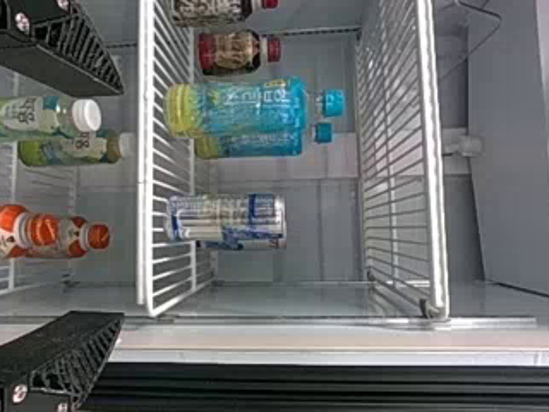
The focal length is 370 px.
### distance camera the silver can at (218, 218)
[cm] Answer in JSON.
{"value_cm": 41.2}

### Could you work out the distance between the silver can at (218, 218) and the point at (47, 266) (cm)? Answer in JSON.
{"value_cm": 44.6}

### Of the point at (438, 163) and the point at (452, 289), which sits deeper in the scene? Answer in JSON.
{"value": "point at (452, 289)"}

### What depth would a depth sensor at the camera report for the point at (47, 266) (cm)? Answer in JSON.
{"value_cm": 66.3}

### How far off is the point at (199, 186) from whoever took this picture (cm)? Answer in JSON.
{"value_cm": 64.1}

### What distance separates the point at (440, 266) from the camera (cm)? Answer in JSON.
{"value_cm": 35.0}

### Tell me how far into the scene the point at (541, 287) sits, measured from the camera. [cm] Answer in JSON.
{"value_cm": 51.8}

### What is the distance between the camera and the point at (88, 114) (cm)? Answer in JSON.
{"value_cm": 45.3}

